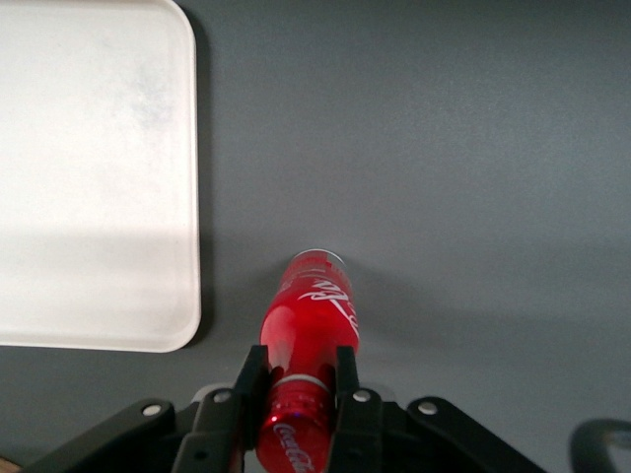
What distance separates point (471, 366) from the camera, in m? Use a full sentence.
Point (471, 366) lies at roughly 0.311 m from the camera.
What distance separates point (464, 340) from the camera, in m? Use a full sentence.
Point (464, 340) lies at roughly 0.307 m from the camera.
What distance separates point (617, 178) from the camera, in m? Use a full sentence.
Point (617, 178) lies at roughly 0.282 m from the camera.
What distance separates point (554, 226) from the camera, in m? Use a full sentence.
Point (554, 226) lies at roughly 0.289 m from the camera.
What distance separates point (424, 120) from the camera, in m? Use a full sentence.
Point (424, 120) lies at roughly 0.278 m from the camera.
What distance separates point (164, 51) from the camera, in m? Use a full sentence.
Point (164, 51) lies at roughly 0.273 m from the camera.
